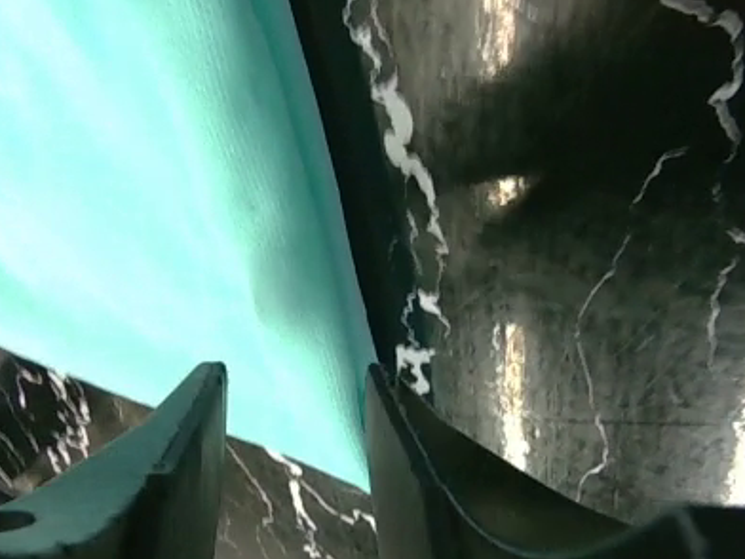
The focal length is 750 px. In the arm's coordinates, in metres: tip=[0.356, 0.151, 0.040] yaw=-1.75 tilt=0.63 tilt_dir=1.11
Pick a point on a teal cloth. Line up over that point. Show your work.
Teal cloth: pixel (21, 21)
Where the gripper would land: (347, 320)
Error right in the image ≈ -0.079 m
Error up in the image ≈ 0.053 m
Image right, in the arm's axes = (cos(yaw), sin(yaw)) = (cos(-1.75), sin(-1.75)) = (-0.178, -0.984)
Image up, in the arm's axes = (-sin(yaw), cos(yaw)) = (0.984, -0.178)
Move = error right × image right + error up × image up = -0.079 × (-0.178, -0.984) + 0.053 × (0.984, -0.178) = (0.066, 0.068) m
Goal = tip + move = (0.356, 0.151) + (0.066, 0.068) = (0.422, 0.219) m
Length of the move = √(0.066² + 0.068²) = 0.095 m
Already lined up (within 0.02 m)? 0.095 ≥ 0.02, so no
